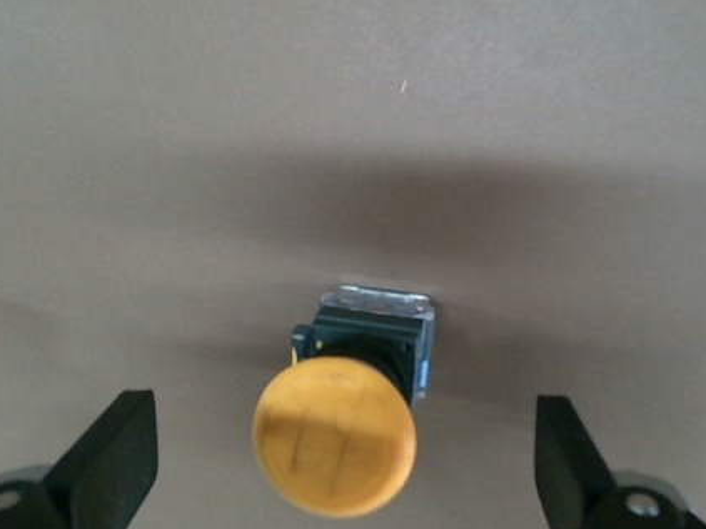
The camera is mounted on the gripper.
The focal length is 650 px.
Operator: Find: distance between gripper tips and the orange-yellow button at pixel <332, 436>. [inches]
Robot: 0.8
